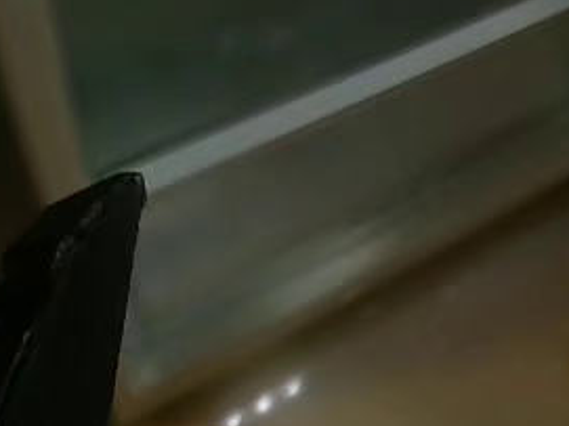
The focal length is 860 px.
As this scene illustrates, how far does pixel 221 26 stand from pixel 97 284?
25.8cm

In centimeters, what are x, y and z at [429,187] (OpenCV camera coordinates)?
(8.9, -1.7, 51.4)

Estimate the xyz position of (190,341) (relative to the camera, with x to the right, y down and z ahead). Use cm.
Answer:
(-5.3, 7.0, 49.1)

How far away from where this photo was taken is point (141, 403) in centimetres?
51.2

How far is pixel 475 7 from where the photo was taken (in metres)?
0.358

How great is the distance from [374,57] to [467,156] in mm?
171

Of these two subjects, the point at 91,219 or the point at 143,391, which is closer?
the point at 91,219

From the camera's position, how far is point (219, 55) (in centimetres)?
33.5

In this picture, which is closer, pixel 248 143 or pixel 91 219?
pixel 91 219

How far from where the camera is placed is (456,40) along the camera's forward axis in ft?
1.065

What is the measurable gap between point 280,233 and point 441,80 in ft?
0.440

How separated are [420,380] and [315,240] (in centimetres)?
17.0

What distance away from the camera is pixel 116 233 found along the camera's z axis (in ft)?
0.324

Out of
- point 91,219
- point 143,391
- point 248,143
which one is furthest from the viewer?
point 143,391

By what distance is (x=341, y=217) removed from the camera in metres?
0.482

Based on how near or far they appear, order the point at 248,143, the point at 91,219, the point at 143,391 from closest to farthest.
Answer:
the point at 91,219 < the point at 248,143 < the point at 143,391

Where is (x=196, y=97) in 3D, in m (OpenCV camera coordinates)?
(-0.035, -0.046, 0.331)

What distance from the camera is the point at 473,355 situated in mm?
613

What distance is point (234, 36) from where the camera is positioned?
33.7 cm

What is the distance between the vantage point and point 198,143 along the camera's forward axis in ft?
0.998

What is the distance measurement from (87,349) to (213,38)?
26.1cm

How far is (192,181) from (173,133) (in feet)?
0.064
